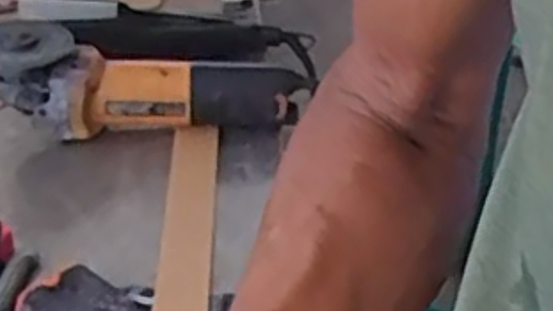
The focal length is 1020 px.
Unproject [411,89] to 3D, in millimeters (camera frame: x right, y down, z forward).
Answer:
(54, -26, 406)

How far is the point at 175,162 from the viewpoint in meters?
0.90

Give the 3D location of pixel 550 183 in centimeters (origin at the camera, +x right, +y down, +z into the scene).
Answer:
(7.3, 0.8, 26.7)

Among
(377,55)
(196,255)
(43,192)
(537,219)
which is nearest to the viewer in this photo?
(537,219)

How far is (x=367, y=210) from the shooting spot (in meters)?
0.39

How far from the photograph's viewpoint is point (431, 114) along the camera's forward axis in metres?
0.42

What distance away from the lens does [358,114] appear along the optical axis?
42.3 cm

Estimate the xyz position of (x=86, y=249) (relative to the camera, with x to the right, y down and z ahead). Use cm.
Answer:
(-14.6, 7.2, 78.7)

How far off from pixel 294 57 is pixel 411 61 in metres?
0.69

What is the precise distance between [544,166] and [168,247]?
1.779ft

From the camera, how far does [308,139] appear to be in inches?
16.97

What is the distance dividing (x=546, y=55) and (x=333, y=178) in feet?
0.50

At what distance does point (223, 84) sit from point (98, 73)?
0.11m

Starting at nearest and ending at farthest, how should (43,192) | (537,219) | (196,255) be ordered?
(537,219) < (196,255) < (43,192)

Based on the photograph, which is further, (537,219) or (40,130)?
(40,130)

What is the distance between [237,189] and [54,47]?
207 mm

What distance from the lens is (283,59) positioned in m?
1.08

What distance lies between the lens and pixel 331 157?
0.41 m

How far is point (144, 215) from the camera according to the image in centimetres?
83.0

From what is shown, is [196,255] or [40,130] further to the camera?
[40,130]

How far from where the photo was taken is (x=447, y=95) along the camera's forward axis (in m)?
0.42

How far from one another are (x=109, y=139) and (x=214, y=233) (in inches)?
7.52
